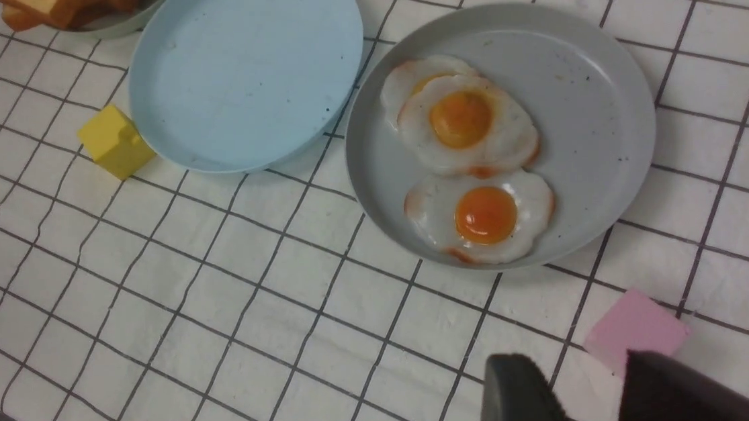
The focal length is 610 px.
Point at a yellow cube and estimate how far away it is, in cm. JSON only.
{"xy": [120, 152], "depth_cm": 44.8}
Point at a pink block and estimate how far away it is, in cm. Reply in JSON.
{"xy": [637, 326], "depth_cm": 30.9}
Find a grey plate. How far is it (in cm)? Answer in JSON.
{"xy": [565, 69], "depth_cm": 39.8}
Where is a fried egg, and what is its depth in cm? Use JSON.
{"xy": [478, 219], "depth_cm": 37.3}
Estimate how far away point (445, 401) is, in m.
0.355
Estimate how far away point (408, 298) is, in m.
0.380
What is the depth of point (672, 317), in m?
0.306
